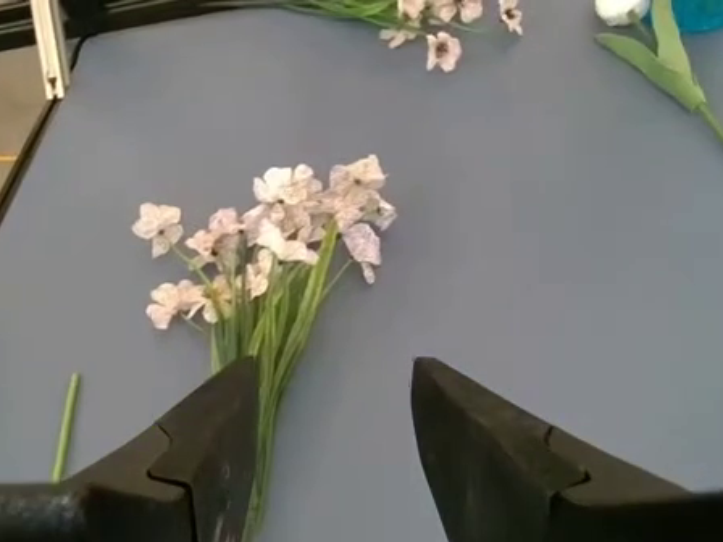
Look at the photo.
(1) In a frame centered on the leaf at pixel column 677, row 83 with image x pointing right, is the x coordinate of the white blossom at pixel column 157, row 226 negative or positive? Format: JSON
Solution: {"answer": "negative"}
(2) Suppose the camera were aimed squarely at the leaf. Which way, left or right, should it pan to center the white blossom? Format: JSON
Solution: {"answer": "left"}
